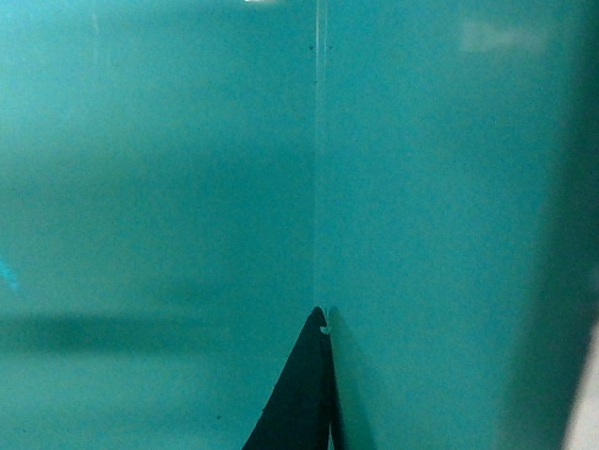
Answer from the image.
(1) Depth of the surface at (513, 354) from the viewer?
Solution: 5.0 cm.
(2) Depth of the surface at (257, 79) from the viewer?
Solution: 11.8 cm.
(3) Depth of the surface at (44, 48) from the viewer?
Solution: 11.5 cm.
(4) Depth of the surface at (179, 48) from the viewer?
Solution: 11.5 cm.
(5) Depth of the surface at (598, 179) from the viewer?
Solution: 6.7 cm.
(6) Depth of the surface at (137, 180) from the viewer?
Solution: 13.1 cm.
